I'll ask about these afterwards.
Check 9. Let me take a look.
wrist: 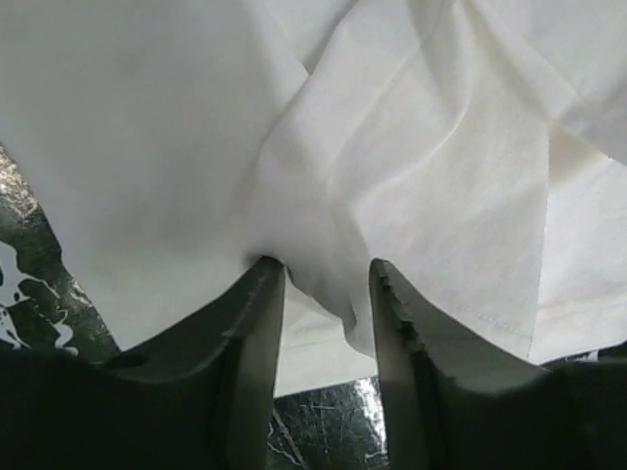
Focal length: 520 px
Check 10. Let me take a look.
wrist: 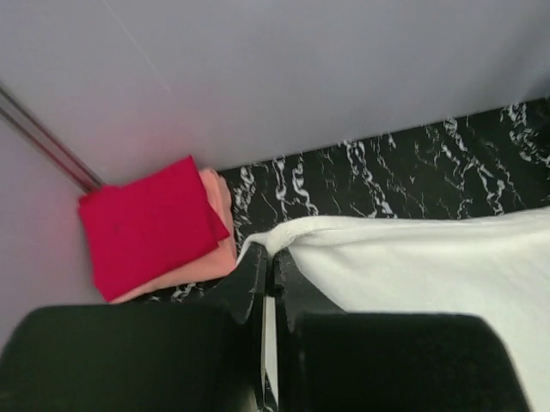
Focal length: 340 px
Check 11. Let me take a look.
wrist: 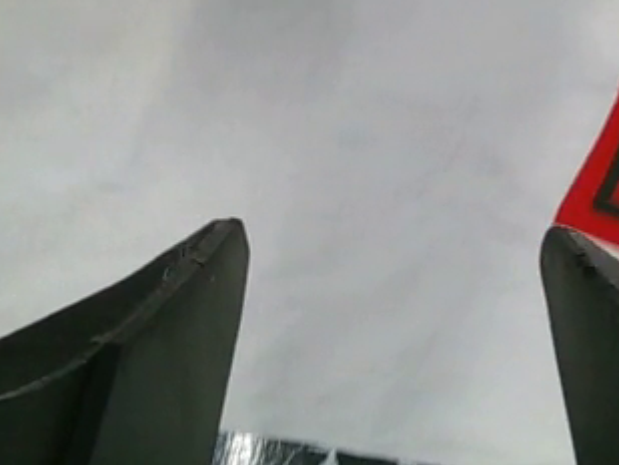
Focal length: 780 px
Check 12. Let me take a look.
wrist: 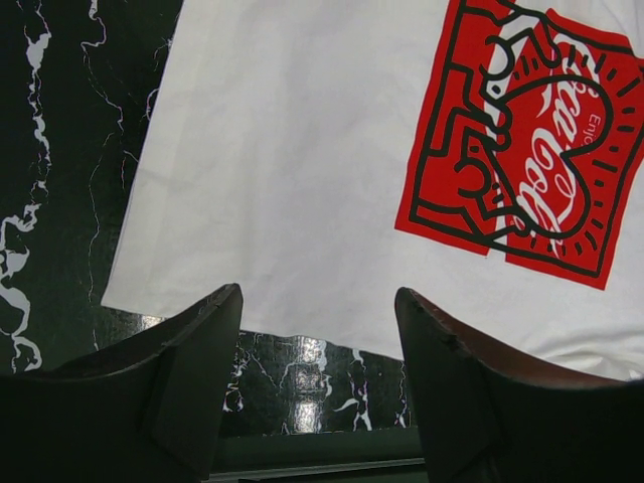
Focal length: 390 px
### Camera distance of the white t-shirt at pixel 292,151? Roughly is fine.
approx. 0.33 metres

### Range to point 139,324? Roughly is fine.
approx. 0.31 metres

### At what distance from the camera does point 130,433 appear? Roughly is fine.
approx. 0.06 metres

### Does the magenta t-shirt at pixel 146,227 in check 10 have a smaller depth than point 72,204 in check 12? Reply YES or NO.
NO

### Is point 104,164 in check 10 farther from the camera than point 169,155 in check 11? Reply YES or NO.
YES

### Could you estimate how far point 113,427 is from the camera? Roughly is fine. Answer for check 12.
approx. 0.06 metres

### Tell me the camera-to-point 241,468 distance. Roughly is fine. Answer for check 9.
approx. 0.09 metres

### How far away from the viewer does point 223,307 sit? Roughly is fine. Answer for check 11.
approx. 0.14 metres

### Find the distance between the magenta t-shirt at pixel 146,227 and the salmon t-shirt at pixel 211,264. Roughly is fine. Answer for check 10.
approx. 0.14 metres

